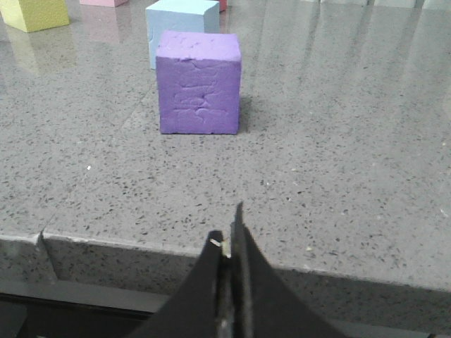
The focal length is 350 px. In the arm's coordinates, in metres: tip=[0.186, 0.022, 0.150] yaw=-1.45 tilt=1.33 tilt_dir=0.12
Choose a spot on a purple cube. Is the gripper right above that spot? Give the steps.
Purple cube: at (199, 82)
Spot straight below the gripper: (232, 255)
Error right in the image ≈ -0.021 m
Error up in the image ≈ 0.152 m
Image right, in the arm's axes = (cos(yaw), sin(yaw)) = (cos(-1.45), sin(-1.45)) = (0.121, -0.993)
Image up, in the arm's axes = (-sin(yaw), cos(yaw)) = (0.993, 0.121)
Move = error right × image right + error up × image up = -0.021 × (0.121, -0.993) + 0.152 × (0.993, 0.121) = (0.148, 0.039) m
Target = tip + move = (0.186, 0.022) + (0.148, 0.039) = (0.334, 0.061) m
Length of the move = √(0.148² + 0.039²) = 0.153 m
Lined up (within 0.02 m)? 0.153 ≥ 0.02, so no
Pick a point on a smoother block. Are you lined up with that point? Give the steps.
Smoother block: at (182, 21)
Spot straight below the gripper: (232, 255)
Error right in the image ≈ -0.044 m
Error up in the image ≈ 0.272 m
Image right, in the arm's axes = (cos(yaw), sin(yaw)) = (cos(-1.45), sin(-1.45)) = (0.121, -0.993)
Image up, in the arm's axes = (-sin(yaw), cos(yaw)) = (0.993, 0.121)
Move = error right × image right + error up × image up = -0.044 × (0.121, -0.993) + 0.272 × (0.993, 0.121) = (0.265, 0.077) m
Target = tip + move = (0.186, 0.022) + (0.265, 0.077) = (0.451, 0.099) m
Length of the move = √(0.265² + 0.077²) = 0.276 m
Lined up (within 0.02 m)? 0.276 ≥ 0.02, so no
